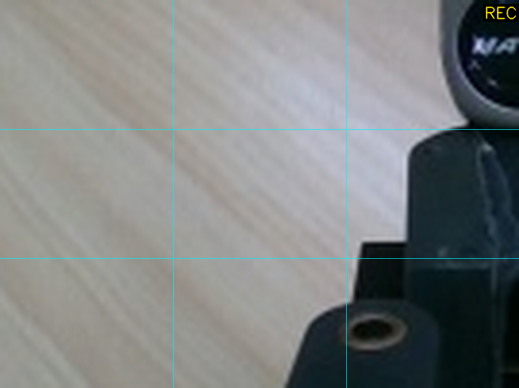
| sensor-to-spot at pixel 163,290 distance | 28.0 cm |
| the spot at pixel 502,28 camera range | 8.2 cm |
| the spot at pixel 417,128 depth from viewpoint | 27.9 cm |
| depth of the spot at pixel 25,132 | 32.1 cm |
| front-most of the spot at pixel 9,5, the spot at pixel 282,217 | the spot at pixel 282,217 |
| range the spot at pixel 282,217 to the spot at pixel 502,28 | 20.0 cm |
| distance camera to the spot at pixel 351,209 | 27.4 cm |
